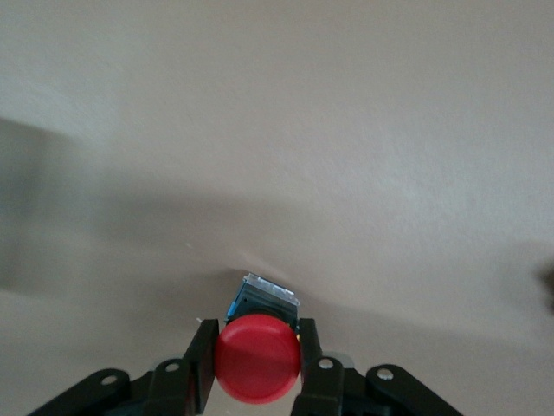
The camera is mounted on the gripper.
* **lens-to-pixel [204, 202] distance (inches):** 8.7
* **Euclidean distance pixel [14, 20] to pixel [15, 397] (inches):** 9.9
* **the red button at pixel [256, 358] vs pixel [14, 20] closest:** red button at pixel [256, 358]
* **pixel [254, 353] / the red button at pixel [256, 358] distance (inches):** 0.1
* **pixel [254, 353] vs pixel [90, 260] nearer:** pixel [254, 353]
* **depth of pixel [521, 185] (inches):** 8.7
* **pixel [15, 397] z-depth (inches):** 9.1
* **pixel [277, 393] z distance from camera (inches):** 6.0
